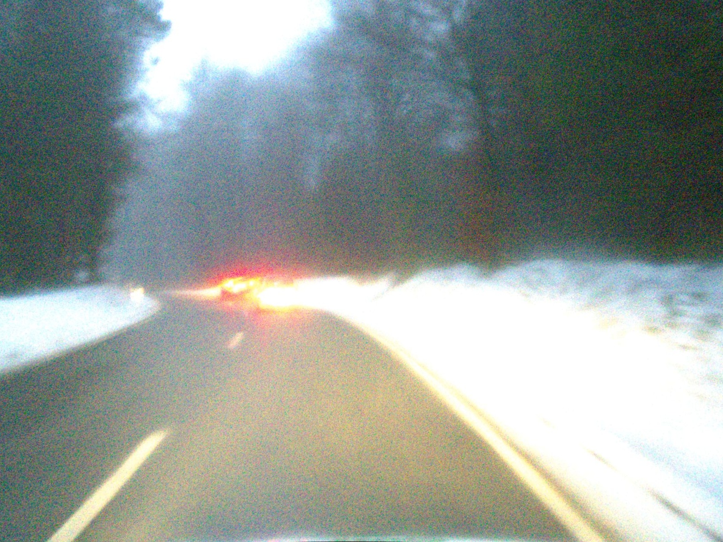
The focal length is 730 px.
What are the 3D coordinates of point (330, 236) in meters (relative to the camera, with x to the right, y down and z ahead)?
(-2.27, -2.37, 53.17)

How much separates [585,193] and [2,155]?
69.4 feet

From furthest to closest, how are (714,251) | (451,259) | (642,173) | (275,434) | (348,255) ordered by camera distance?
1. (348,255)
2. (451,259)
3. (642,173)
4. (714,251)
5. (275,434)

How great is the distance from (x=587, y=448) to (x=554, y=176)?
20.8 m

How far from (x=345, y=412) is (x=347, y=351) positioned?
612 cm

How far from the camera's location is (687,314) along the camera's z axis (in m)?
9.41

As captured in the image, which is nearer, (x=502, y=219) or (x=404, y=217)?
(x=502, y=219)

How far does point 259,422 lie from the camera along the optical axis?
24.0ft

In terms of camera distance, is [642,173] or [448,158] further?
[448,158]

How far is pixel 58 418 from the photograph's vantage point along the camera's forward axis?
7390 millimetres

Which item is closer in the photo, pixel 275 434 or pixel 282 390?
pixel 275 434

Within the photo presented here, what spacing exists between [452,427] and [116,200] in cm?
3676

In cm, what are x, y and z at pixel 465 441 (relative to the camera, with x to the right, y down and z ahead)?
(91, 142, 638)

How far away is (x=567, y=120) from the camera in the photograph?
722 inches

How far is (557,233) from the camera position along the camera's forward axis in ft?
84.5

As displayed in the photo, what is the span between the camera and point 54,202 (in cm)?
3067

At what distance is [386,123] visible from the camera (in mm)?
26521

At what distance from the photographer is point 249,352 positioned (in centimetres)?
1396

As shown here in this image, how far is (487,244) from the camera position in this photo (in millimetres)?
22680

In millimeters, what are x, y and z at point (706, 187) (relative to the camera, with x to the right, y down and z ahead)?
(6190, -1425, 13170)

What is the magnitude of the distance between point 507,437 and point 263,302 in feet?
69.0

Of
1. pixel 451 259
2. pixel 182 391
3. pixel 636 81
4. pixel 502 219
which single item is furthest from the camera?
pixel 451 259

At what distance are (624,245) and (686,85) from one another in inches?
137
